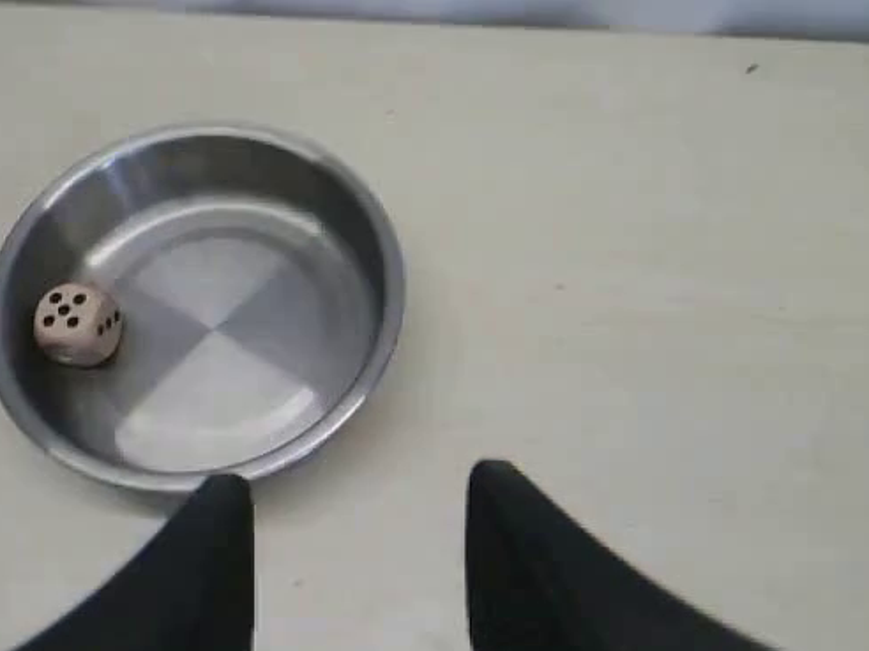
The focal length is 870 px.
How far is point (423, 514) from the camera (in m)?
0.36
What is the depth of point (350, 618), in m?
0.34
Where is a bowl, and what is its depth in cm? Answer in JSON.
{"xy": [246, 256], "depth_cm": 42.4}
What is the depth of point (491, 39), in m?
0.48
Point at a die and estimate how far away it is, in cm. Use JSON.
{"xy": [76, 320], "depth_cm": 39.0}
